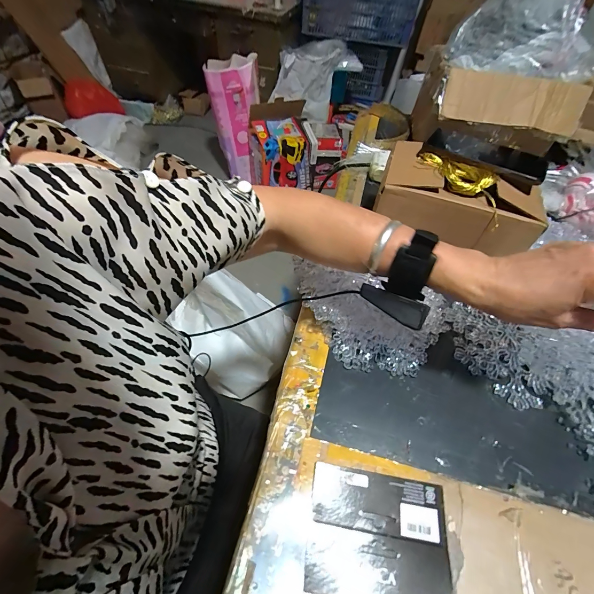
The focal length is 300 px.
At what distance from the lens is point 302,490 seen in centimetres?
30.1

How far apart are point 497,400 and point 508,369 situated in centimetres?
4.9

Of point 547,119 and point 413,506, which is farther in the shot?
point 547,119

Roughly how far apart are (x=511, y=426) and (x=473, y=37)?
771 millimetres

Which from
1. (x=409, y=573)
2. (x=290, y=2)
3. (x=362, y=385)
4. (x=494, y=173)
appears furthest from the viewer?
(x=290, y=2)

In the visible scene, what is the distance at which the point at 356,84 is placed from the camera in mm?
2192

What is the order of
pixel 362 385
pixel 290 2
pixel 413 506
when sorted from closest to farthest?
pixel 413 506
pixel 362 385
pixel 290 2

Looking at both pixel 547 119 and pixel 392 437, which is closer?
pixel 392 437

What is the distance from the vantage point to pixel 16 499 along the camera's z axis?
0.14 m

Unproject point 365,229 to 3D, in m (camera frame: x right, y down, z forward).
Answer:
(0.066, -0.065, 0.288)

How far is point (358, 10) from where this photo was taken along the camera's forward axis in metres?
1.90

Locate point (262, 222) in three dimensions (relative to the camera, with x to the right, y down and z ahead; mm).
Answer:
(-34, -72, 288)

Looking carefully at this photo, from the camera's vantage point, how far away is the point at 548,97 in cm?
60.4

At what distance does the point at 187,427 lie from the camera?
0.789 feet

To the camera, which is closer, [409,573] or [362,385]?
[409,573]

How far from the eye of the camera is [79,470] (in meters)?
0.18

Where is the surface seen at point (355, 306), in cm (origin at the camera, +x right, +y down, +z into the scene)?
(7.4, 1.3, 37.9)

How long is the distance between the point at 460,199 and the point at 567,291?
0.23 metres

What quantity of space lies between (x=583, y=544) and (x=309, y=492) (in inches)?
10.40

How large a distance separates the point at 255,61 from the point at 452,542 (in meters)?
1.96

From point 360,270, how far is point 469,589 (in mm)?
300

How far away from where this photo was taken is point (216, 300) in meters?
0.86

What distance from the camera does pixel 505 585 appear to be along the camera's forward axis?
0.26m
